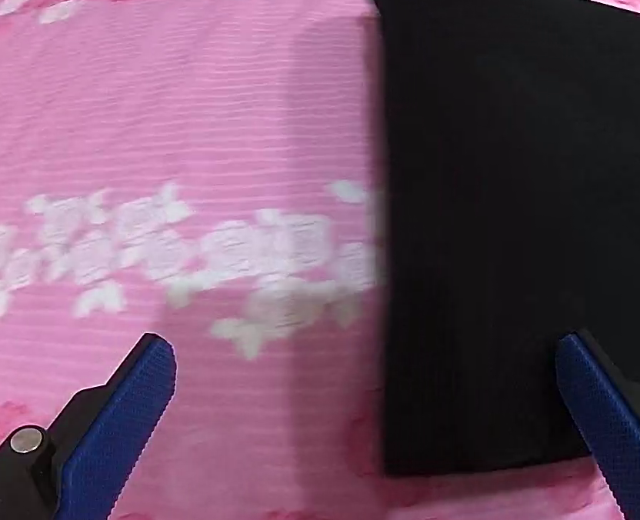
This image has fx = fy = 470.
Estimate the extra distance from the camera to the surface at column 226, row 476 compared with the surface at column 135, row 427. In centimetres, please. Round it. Along the optical axis, the surface at column 226, row 476 is offset behind the surface at column 135, row 427 by 4 cm.
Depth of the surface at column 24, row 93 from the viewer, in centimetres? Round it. From the lens, the surface at column 24, row 93 is about 24 cm away.
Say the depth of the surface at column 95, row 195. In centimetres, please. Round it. The distance from the camera to the surface at column 95, row 195 comes out to 20 cm.
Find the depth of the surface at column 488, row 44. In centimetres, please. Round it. The distance from the camera to the surface at column 488, row 44 comes out to 16 cm.
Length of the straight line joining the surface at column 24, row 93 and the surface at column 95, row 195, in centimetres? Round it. The vector from the surface at column 24, row 93 to the surface at column 95, row 195 has a length of 12 cm.
